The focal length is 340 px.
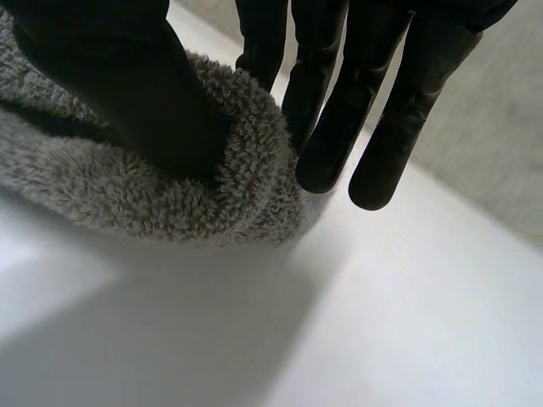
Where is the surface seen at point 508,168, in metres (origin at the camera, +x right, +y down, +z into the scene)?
(0.397, -0.054, 0.548)

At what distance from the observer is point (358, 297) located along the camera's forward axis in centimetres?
33.3

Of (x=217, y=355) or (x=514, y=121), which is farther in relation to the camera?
(x=514, y=121)

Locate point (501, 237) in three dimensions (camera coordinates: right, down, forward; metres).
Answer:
(0.385, 0.061, 0.546)

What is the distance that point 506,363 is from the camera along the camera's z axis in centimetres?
34.2

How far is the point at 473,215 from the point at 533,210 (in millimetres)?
92

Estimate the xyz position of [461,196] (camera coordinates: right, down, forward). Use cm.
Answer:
(34.3, -0.8, 58.8)

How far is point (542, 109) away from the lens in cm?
51.0

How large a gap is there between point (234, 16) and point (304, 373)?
2.336ft

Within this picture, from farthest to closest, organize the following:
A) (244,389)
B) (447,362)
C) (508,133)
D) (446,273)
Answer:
(508,133)
(446,273)
(447,362)
(244,389)

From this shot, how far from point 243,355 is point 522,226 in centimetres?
54.8

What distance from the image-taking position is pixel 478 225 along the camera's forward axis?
1.781ft

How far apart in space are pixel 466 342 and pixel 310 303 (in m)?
0.18

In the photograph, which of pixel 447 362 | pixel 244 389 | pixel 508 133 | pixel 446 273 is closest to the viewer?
pixel 244 389

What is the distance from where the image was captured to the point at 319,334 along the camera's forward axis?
0.29m

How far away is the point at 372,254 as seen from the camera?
1.265 feet

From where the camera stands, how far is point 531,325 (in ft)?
1.33

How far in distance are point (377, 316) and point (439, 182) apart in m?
0.37

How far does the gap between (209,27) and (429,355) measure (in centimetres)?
73.3

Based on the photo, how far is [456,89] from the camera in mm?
557

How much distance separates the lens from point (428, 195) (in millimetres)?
543

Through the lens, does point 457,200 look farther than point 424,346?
Yes

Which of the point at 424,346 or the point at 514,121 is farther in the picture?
the point at 514,121
